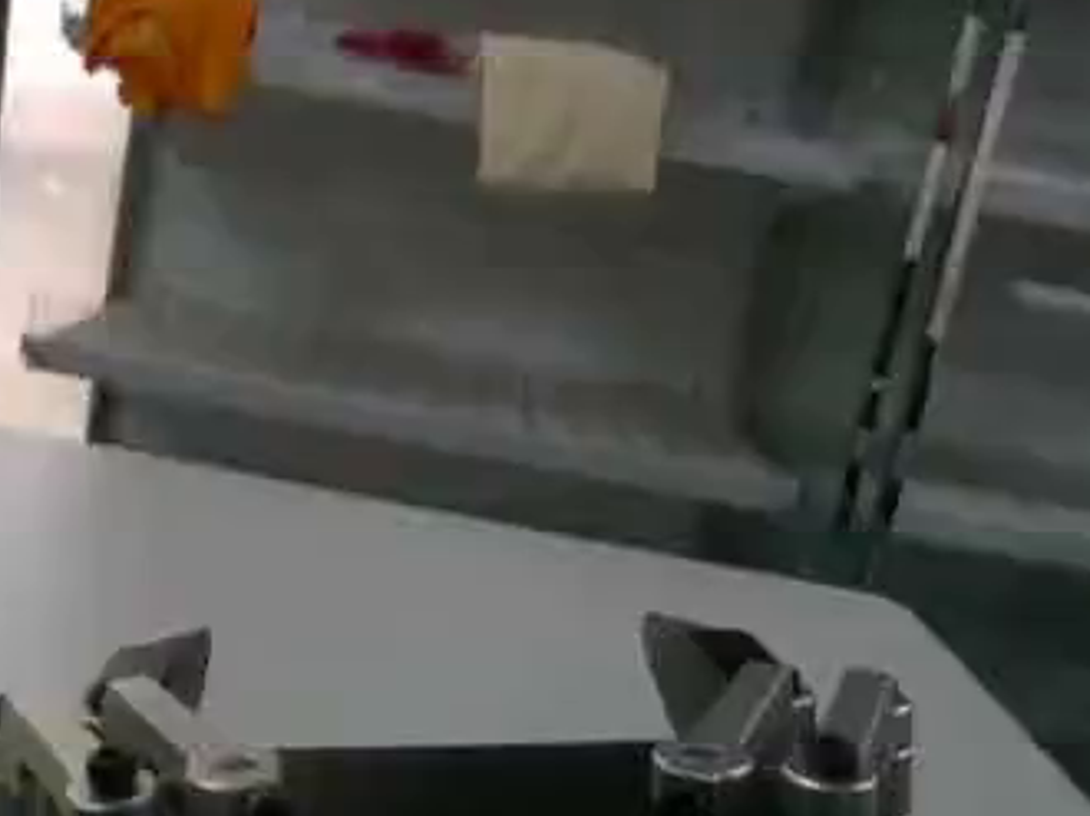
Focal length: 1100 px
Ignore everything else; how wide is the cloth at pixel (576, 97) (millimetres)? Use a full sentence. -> The breadth of the cloth at pixel (576, 97) is about 188 mm.
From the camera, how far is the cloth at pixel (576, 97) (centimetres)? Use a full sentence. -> The z-distance from the camera to the cloth at pixel (576, 97) is 115.9 cm.
